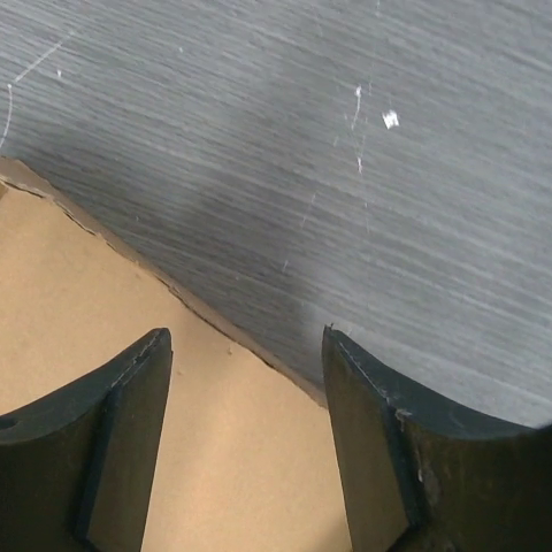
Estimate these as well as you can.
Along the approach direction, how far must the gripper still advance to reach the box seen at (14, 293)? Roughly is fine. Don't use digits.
fifty-four millimetres
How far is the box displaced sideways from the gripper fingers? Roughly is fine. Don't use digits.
one hundred thirteen millimetres left
